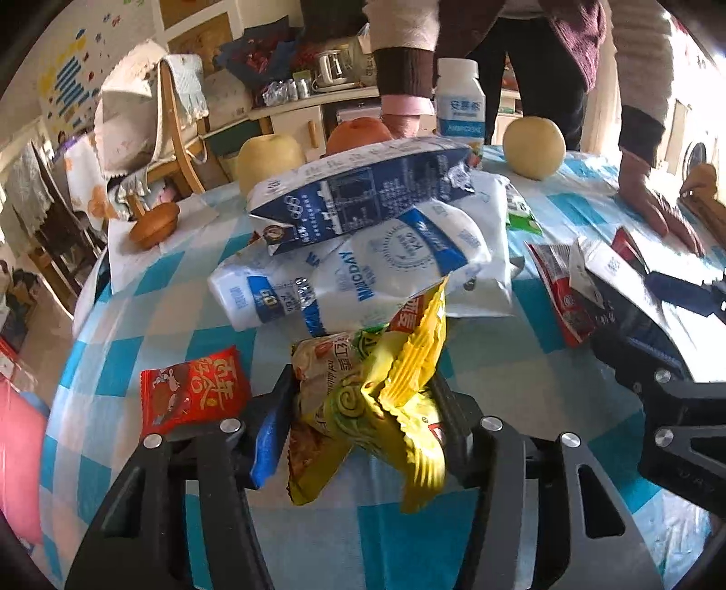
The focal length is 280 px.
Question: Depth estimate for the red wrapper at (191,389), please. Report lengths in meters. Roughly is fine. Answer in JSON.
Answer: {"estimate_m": 0.12}

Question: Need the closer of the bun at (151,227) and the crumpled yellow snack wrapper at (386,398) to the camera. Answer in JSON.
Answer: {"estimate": "crumpled yellow snack wrapper"}

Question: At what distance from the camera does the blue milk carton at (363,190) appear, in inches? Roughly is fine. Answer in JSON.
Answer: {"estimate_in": 6}

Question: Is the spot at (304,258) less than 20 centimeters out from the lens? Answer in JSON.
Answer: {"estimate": true}

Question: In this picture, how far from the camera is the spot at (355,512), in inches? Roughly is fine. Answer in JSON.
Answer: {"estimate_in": 4}

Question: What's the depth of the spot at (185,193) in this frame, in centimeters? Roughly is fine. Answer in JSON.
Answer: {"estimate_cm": 145}

